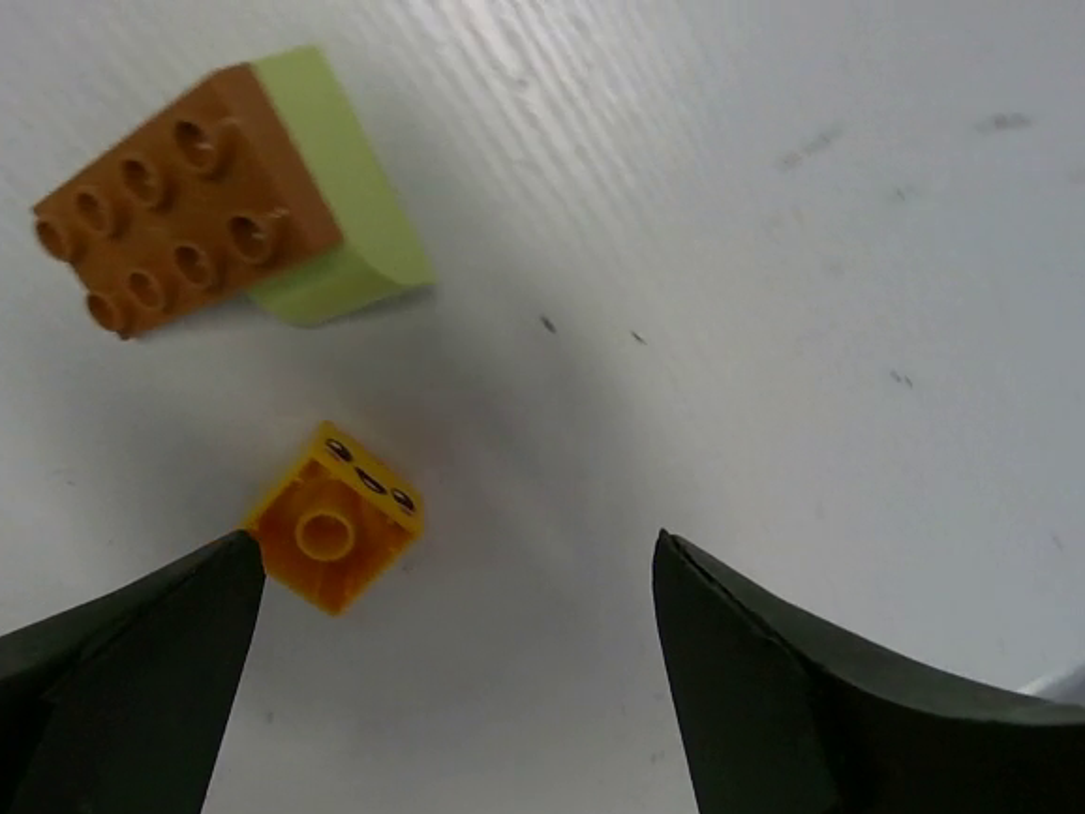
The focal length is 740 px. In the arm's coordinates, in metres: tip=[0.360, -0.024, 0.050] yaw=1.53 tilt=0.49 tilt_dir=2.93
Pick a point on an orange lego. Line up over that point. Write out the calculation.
Orange lego: at (184, 197)
Where the gripper would land: (446, 465)
Error right in the image ≈ -0.046 m
Error up in the image ≈ 0.066 m
Image right, in the arm's axes = (cos(yaw), sin(yaw)) = (cos(1.53), sin(1.53)) = (0.041, 0.999)
Image up, in the arm's axes = (-sin(yaw), cos(yaw)) = (-0.999, 0.041)
Move = error right · image right + error up · image up = -0.046 · (0.041, 0.999) + 0.066 · (-0.999, 0.041) = (-0.068, -0.043) m
Goal = tip + move = (0.360, -0.024) + (-0.068, -0.043) = (0.292, -0.067) m
Length of the move = √((-0.068)² + (-0.043)²) = 0.080 m
Lined up before the move (within 0.02 m)? 0.080 ≥ 0.02, so no
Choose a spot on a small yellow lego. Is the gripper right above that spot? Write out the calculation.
Small yellow lego: at (335, 516)
Where the gripper would land: (446, 465)
Error right in the image ≈ -0.026 m
Error up in the image ≈ -0.002 m
Image right, in the arm's axes = (cos(yaw), sin(yaw)) = (cos(1.53), sin(1.53)) = (0.041, 0.999)
Image up, in the arm's axes = (-sin(yaw), cos(yaw)) = (-0.999, 0.041)
Move = error right · image right + error up · image up = -0.026 · (0.041, 0.999) + (-0.002) · (-0.999, 0.041) = (0.001, -0.026) m
Goal = tip + move = (0.360, -0.024) + (0.001, -0.026) = (0.361, -0.050) m
Length of the move = √(0.001² + (-0.026)²) = 0.026 m
Lined up (within 0.02 m)? 0.026 ≥ 0.02, so no
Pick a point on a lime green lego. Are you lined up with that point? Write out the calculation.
Lime green lego: at (335, 207)
Where the gripper would land: (446, 465)
Error right in the image ≈ -0.020 m
Error up in the image ≈ 0.065 m
Image right, in the arm's axes = (cos(yaw), sin(yaw)) = (cos(1.53), sin(1.53)) = (0.041, 0.999)
Image up, in the arm's axes = (-sin(yaw), cos(yaw)) = (-0.999, 0.041)
Move = error right · image right + error up · image up = -0.020 · (0.041, 0.999) + 0.065 · (-0.999, 0.041) = (-0.066, -0.017) m
Goal = tip + move = (0.360, -0.024) + (-0.066, -0.017) = (0.294, -0.041) m
Length of the move = √((-0.066)² + (-0.017)²) = 0.068 m
Lined up (within 0.02 m)? 0.068 ≥ 0.02, so no
